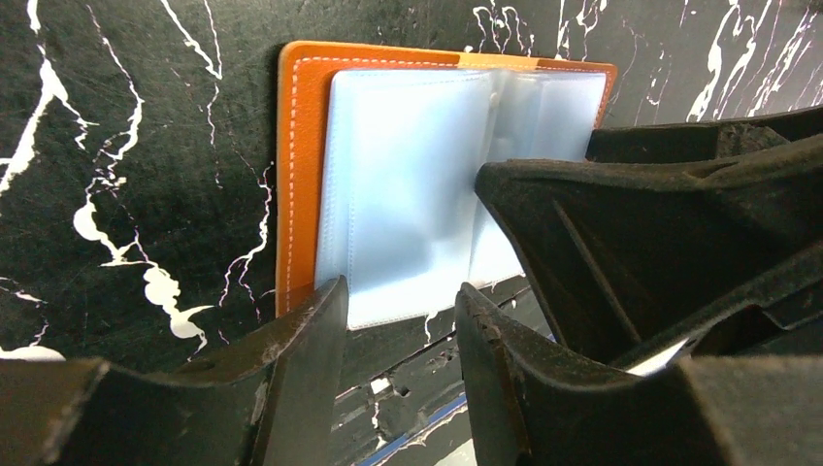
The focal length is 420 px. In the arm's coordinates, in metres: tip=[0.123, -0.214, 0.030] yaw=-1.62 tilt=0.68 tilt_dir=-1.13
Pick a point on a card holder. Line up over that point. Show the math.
Card holder: pixel (412, 240)
Going straight down, the gripper lands at: (381, 272)
Offset right in the picture ≈ 0.014 m
Offset up in the picture ≈ 0.010 m
Picture right, in the arm's axes = (cos(yaw), sin(yaw)) = (cos(-1.62), sin(-1.62)) = (-0.049, -0.999)
Picture up, in the arm's axes = (-sin(yaw), cos(yaw)) = (0.999, -0.049)
Move = offset right · picture right + offset up · picture up = 0.014 · (-0.049, -0.999) + 0.010 · (0.999, -0.049) = (0.009, -0.014) m
New position = tip + move = (0.123, -0.214) + (0.009, -0.014) = (0.132, -0.228) m
Length of the move = √(0.009² + (-0.014)²) = 0.017 m
Already lined up (within 0.02 m)? 0.017 < 0.02, so yes
